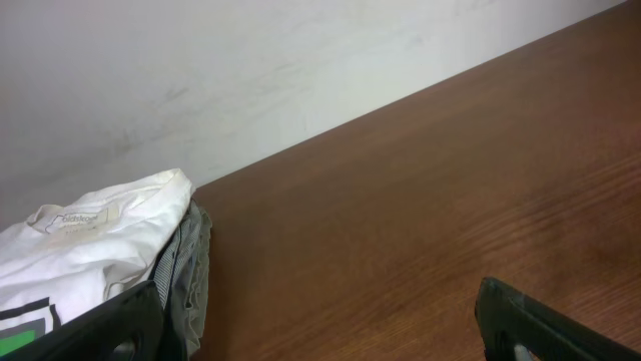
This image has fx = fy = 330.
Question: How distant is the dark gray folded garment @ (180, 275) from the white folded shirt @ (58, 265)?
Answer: roughly 111 mm

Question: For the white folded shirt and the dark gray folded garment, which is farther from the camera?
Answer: the dark gray folded garment

